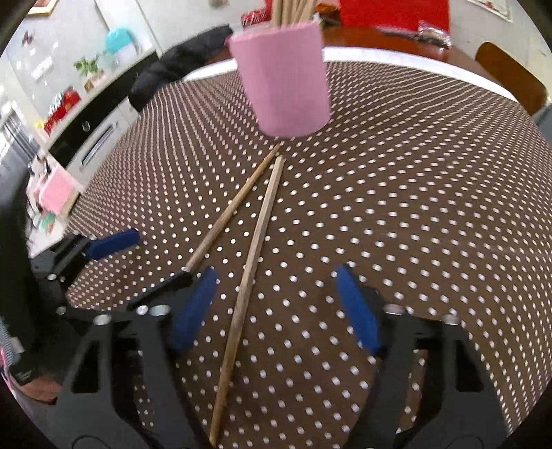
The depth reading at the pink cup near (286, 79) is 6 inches.
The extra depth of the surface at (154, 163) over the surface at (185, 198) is 2 inches.
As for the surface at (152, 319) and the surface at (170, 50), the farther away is the surface at (170, 50).
